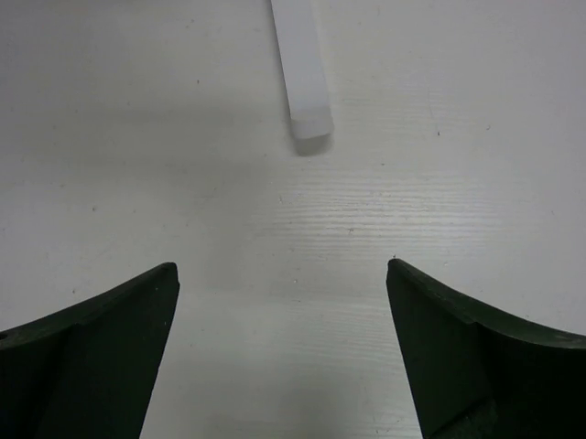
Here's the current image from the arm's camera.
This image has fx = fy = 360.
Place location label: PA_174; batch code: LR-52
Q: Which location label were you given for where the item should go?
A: The location label is PA_174.
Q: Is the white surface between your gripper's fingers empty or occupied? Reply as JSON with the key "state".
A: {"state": "empty"}
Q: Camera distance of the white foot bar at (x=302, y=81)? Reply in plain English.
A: Approximately 267 mm.
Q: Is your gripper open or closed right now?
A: It is open.
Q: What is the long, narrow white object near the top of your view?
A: It is a plain white rectangular bar or strip.
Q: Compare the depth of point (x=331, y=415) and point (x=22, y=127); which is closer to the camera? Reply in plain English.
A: I'd say point (x=331, y=415).
